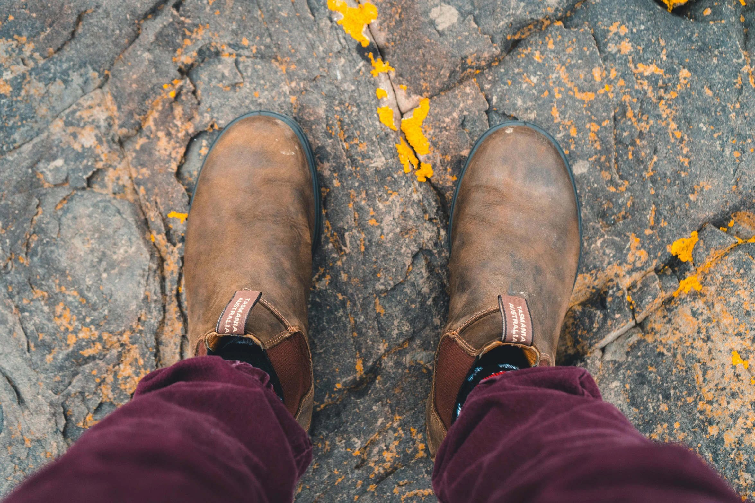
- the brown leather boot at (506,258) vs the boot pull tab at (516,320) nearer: the boot pull tab
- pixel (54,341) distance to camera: 42 cm
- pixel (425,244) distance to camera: 43 cm
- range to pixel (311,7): 42 cm
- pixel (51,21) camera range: 41 cm
